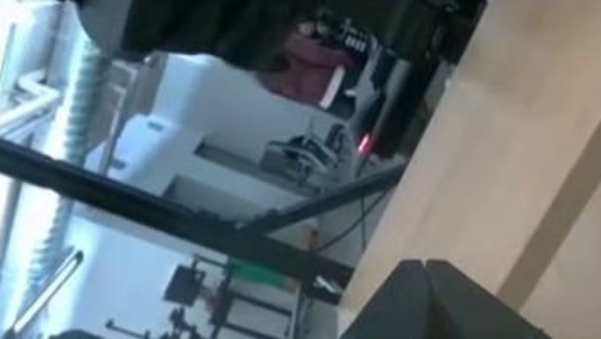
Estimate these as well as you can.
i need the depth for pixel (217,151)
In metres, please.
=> The depth is 4.733 metres.
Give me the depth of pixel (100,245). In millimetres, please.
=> About 5005 millimetres.
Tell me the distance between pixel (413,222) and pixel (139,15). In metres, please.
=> I'd say 0.186 metres.
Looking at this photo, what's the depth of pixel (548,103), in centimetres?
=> I'd say 20.4 centimetres.
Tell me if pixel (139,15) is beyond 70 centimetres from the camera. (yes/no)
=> no
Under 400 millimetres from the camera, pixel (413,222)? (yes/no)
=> yes
